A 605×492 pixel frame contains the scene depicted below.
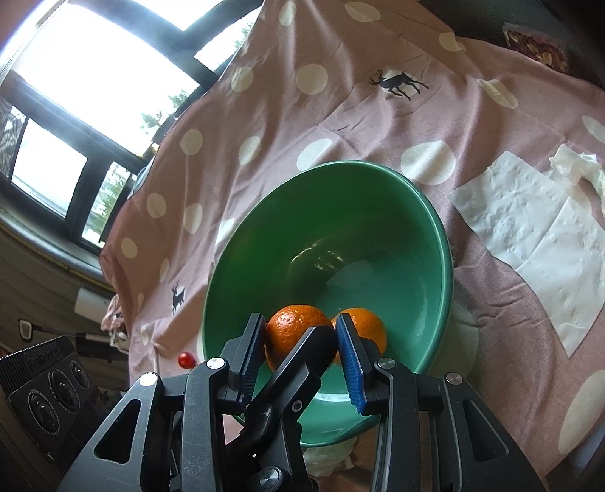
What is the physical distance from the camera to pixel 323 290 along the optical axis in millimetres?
221

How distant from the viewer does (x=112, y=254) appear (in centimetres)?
57.8

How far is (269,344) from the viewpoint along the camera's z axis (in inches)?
4.38

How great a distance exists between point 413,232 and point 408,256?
0.03 metres

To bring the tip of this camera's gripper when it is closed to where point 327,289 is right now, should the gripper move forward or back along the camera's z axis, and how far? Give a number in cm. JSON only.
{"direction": "forward", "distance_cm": 8.9}

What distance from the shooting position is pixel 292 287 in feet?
0.78

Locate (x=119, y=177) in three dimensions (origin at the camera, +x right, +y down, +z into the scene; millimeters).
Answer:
(-1018, -461, 946)

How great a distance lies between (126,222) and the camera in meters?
0.55

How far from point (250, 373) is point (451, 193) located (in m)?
0.21

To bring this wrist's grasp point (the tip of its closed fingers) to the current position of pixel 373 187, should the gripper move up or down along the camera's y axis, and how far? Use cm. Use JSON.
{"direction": "up", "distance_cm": 8.9}

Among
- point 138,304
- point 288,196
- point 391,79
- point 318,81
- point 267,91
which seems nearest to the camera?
point 288,196

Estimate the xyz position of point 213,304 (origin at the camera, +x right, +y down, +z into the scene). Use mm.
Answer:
(-84, 43, 208)

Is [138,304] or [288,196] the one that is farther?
[138,304]

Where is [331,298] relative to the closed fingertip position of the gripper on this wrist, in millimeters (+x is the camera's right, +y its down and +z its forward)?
(27, -1, 83)

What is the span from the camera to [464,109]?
0.20 meters

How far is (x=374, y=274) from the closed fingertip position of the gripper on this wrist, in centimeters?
9.0

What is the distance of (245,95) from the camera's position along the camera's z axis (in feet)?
1.36

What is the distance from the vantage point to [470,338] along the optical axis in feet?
0.40

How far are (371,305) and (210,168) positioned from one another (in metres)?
0.46

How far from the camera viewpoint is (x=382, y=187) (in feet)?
0.48

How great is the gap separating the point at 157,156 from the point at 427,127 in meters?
0.61

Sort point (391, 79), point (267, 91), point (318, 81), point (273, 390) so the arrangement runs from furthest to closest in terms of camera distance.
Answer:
point (267, 91) → point (318, 81) → point (391, 79) → point (273, 390)

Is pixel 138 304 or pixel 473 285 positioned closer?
pixel 473 285

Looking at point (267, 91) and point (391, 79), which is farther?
point (267, 91)

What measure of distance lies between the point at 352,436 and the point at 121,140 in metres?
1.43

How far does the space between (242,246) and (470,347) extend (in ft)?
0.71

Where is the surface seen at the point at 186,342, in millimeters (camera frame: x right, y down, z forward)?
(-201, 145, 355)
